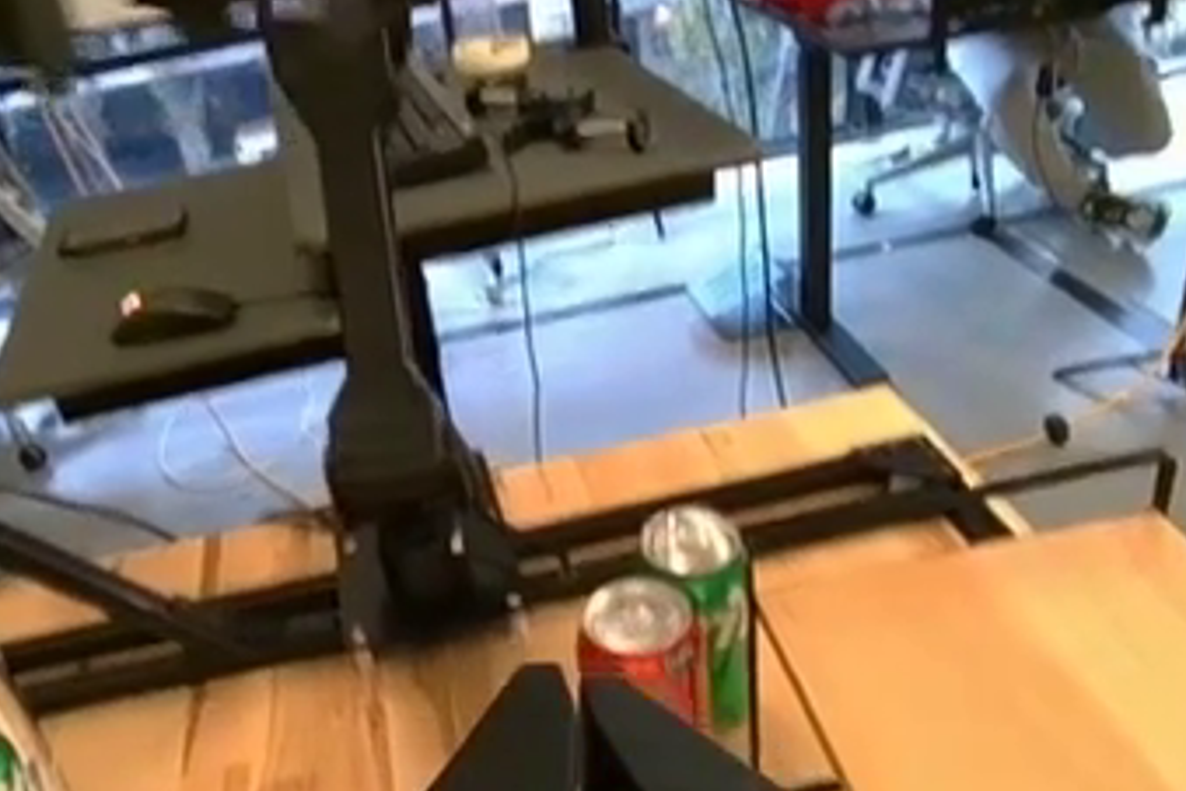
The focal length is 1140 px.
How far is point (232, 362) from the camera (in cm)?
107.8
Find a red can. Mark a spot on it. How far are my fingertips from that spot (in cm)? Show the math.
Where the fingertips would meet: pixel (601, 709), depth: about 10.9 cm
Red can: pixel (634, 638), depth: about 56.0 cm
Ahead = object depth - fingertip depth = 56.0 - 10.9 = 45.1 cm
Right of the fingertips: about 6.0 cm
Down from the fingertips: about 4.2 cm
Distance = sqrt(ahead^2 + right^2 + down^2) = sqrt(45.1^2 + 6.0^2 + 4.2^2) = 45.7 cm
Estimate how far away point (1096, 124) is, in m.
2.89
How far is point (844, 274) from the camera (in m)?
3.02
